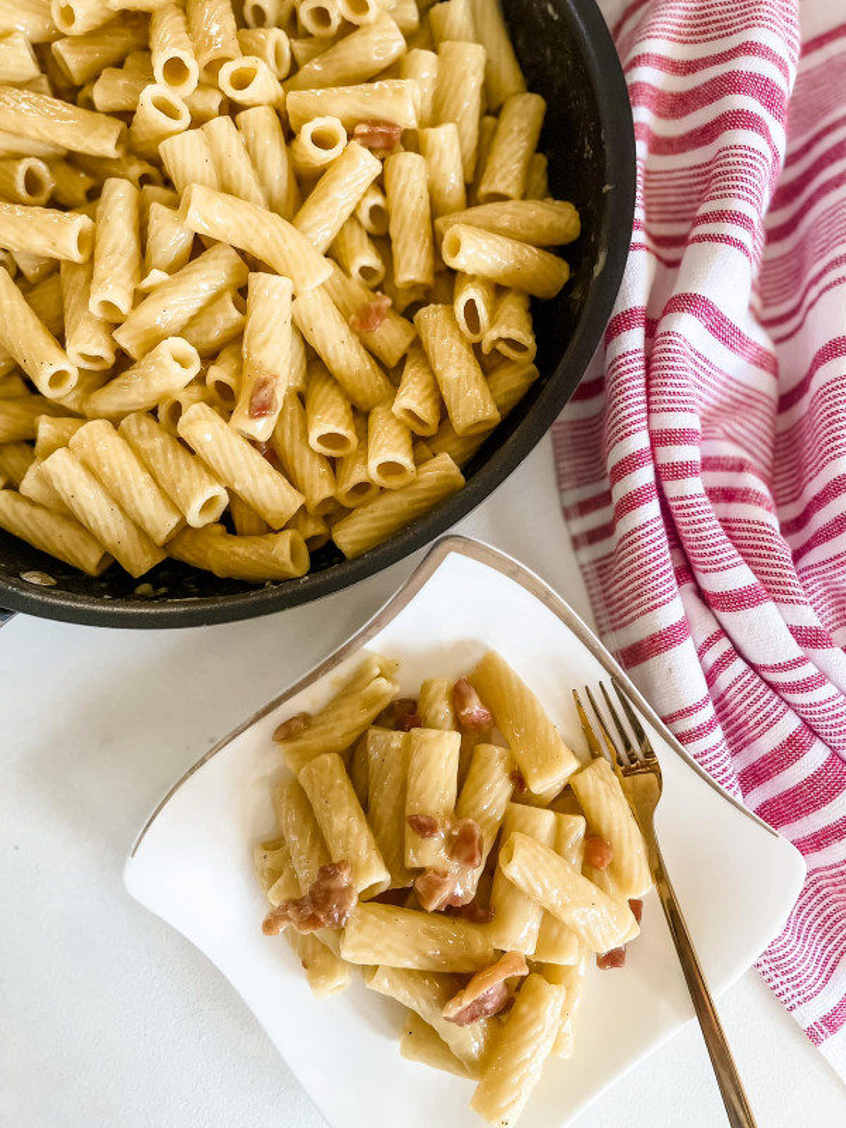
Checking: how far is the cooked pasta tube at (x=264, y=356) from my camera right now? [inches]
about 15.7 in
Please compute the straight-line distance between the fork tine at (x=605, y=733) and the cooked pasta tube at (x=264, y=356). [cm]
about 15.2 cm
